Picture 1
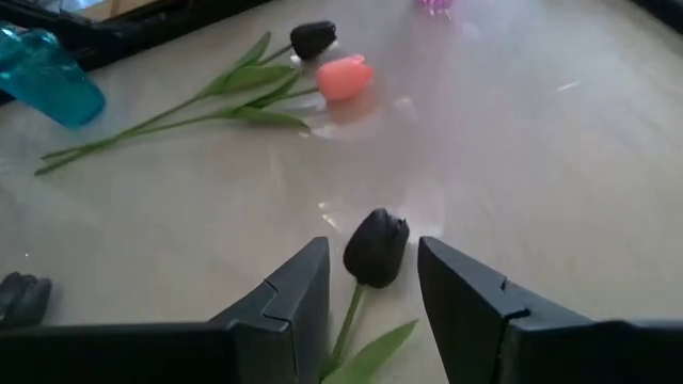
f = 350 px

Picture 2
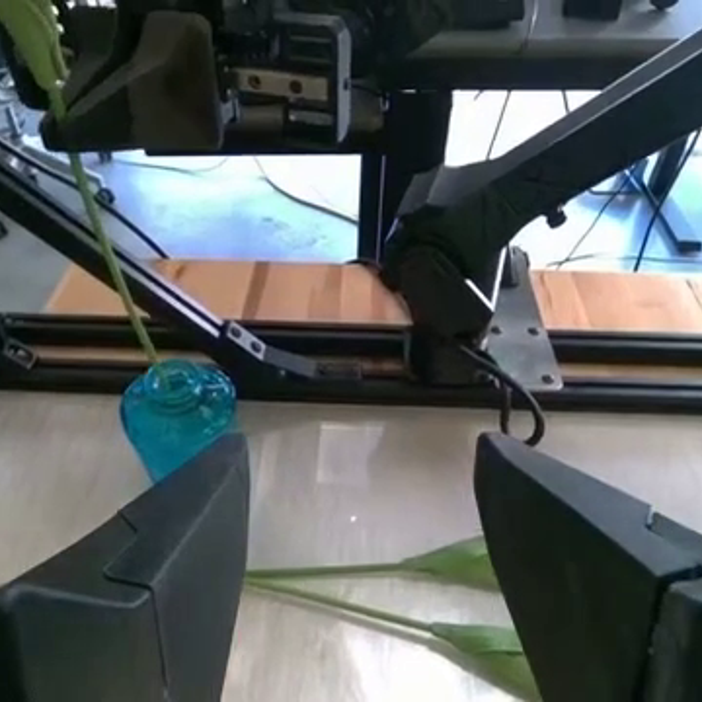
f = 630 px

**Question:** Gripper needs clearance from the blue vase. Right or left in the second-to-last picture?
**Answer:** Right.

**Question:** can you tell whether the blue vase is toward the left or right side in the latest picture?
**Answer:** Left.

